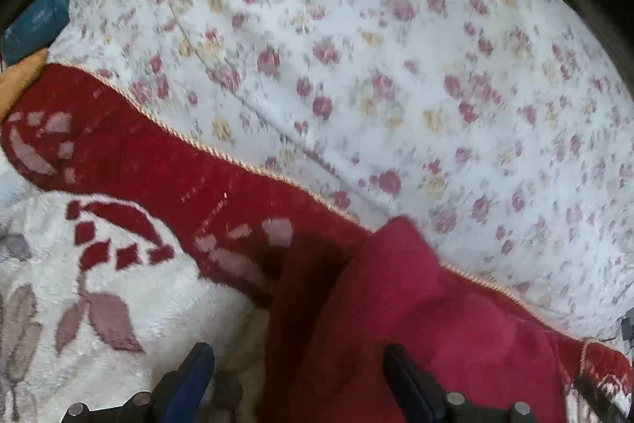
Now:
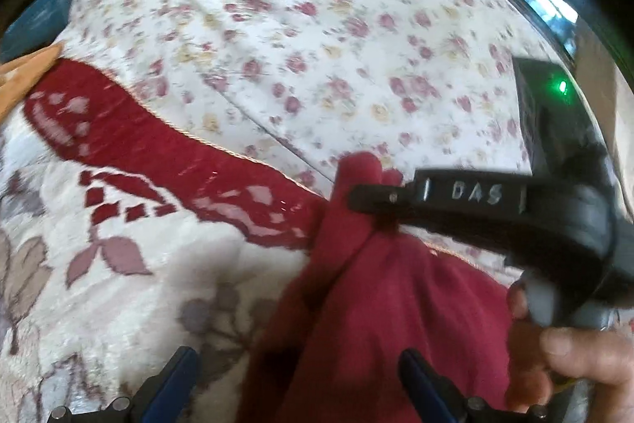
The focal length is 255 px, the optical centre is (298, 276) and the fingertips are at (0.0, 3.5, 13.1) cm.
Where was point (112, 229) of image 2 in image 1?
[101, 281]
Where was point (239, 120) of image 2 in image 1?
[256, 126]
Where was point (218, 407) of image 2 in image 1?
out of view
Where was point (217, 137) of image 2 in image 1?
[229, 147]
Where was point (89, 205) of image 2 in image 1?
[78, 244]
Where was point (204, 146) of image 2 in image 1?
[214, 159]
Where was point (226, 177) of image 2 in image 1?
[239, 205]
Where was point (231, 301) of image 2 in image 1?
[232, 394]
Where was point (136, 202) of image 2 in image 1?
[129, 241]
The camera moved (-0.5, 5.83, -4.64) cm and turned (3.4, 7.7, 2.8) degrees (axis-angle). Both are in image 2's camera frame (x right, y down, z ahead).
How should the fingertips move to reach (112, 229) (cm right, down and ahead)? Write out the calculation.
Same point in image 1: (101, 281)
Lens distortion: too large to triangulate
Estimated depth: about 17.0 cm
Right of the camera: about -15.7 cm
Down from the camera: about -3.9 cm
From the fingertips = (right, down, depth) - fingertips = (-15.7, -3.9, 17.0) - (0.0, 3.5, 13.1) = (-15.7, -7.4, 3.9) cm
Between the fingers? no
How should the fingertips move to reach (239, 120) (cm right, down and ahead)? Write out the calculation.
Same point in image 1: (256, 126)
Lens distortion: too large to triangulate
Estimated depth: about 25.9 cm
Right of the camera: about -7.1 cm
Down from the camera: about -18.7 cm
From the fingertips = (right, down, depth) - fingertips = (-7.1, -18.7, 25.9) - (0.0, 3.5, 13.1) = (-7.1, -22.2, 12.8) cm
Between the fingers? no
